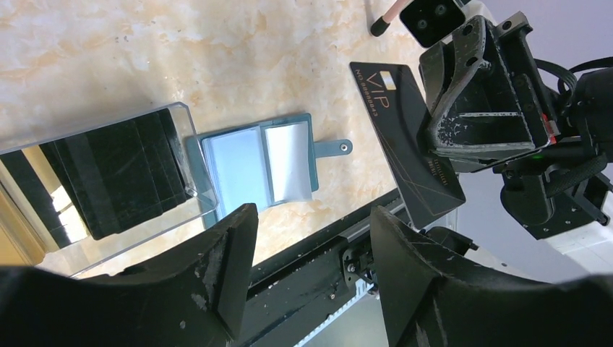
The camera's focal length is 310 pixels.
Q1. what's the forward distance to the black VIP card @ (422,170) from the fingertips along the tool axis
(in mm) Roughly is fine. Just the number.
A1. 21

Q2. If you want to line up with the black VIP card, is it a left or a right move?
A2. right

